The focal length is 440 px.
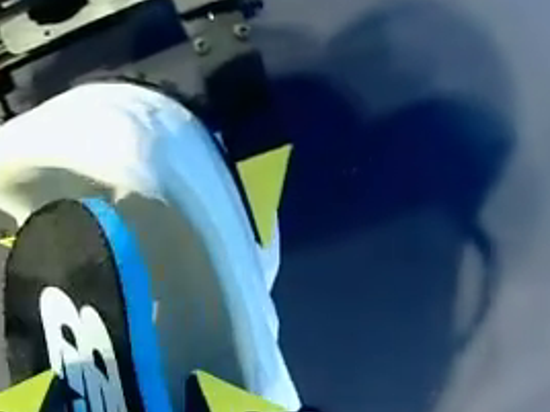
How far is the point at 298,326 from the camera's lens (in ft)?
0.691

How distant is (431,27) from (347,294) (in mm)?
137

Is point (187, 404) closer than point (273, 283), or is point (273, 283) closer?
point (187, 404)

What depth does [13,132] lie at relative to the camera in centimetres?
8.3

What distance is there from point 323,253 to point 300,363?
0.189 ft

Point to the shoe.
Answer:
(91,148)

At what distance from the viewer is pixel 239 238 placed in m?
0.129

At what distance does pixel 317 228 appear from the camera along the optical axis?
206 mm

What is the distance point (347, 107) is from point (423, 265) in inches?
3.32

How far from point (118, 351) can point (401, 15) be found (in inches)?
7.64

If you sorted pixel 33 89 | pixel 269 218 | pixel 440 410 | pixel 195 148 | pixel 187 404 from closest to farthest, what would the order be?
pixel 187 404 → pixel 195 148 → pixel 269 218 → pixel 33 89 → pixel 440 410

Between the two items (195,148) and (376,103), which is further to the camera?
(376,103)

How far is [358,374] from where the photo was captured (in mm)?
214

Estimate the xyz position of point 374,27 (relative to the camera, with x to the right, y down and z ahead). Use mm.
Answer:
(54, -84, 198)

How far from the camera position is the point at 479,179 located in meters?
0.205

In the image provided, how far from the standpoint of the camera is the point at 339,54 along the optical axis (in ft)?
0.651

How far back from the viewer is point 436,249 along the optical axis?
208 millimetres

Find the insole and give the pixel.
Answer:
(91, 320)

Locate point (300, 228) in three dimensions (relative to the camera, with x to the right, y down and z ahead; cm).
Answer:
(1.2, 1.0, 20.6)
